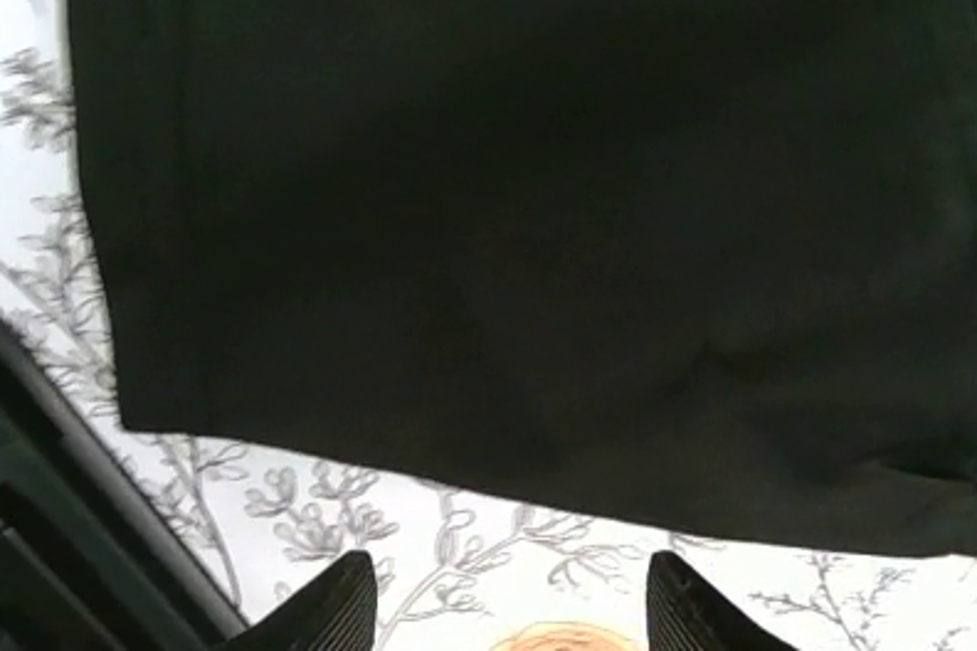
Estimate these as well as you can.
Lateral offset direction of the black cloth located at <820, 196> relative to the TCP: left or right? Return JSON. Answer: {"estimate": "right"}
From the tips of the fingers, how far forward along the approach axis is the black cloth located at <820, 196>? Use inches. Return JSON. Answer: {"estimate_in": 1.8}
